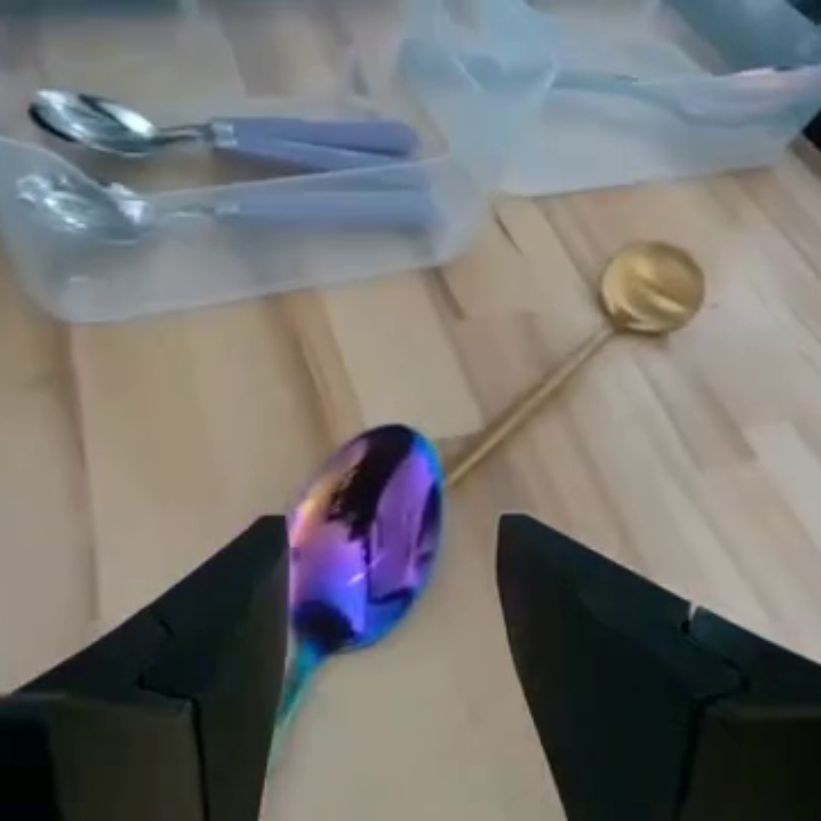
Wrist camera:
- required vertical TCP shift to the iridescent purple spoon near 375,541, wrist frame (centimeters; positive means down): 4.6
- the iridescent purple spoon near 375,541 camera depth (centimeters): 19.8
